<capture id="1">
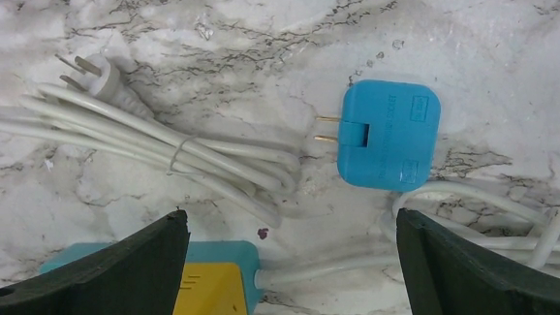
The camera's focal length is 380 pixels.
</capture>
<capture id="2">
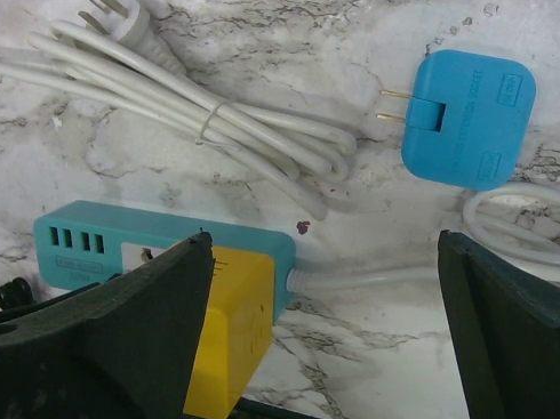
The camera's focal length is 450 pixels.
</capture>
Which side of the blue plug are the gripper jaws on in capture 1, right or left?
Left

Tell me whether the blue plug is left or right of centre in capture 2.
Right

